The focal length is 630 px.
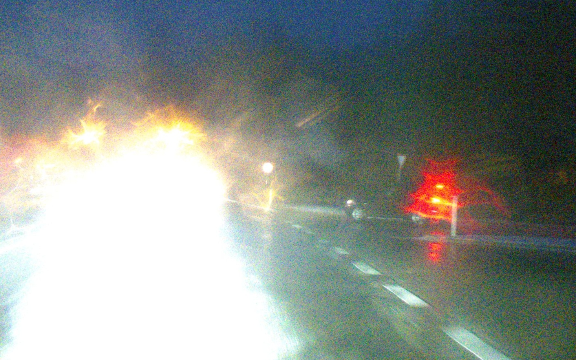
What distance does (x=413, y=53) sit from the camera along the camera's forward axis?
38.9 metres

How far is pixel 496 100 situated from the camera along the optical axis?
112 feet

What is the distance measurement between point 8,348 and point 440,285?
6.44 meters

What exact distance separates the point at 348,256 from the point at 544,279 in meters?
4.22

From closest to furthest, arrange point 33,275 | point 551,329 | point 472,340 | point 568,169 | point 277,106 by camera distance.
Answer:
point 472,340 < point 551,329 < point 33,275 < point 568,169 < point 277,106

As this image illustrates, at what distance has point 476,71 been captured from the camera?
40.3m

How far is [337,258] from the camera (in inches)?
532

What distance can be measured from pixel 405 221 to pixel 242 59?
1102 inches

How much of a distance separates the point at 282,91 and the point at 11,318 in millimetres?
47502

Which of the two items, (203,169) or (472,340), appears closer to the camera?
(472,340)

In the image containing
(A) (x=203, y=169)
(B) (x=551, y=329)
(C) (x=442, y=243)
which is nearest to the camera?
(B) (x=551, y=329)

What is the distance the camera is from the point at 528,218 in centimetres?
3189

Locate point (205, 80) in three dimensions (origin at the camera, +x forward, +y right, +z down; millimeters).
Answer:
(59650, -7795, -8962)

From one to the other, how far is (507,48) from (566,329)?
2895cm

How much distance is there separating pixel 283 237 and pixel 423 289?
116ft

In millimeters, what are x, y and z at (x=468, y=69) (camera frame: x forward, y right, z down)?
(40364, 11402, -6656)

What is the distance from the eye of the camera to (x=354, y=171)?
57.7 metres

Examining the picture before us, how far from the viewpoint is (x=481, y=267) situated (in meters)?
12.6

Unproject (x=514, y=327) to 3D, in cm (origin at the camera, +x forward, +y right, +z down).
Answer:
(707, 252, 156)

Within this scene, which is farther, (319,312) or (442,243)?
(442,243)

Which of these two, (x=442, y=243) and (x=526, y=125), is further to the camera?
(x=526, y=125)

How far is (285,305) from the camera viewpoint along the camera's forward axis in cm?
820

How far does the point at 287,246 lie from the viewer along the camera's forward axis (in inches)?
1765
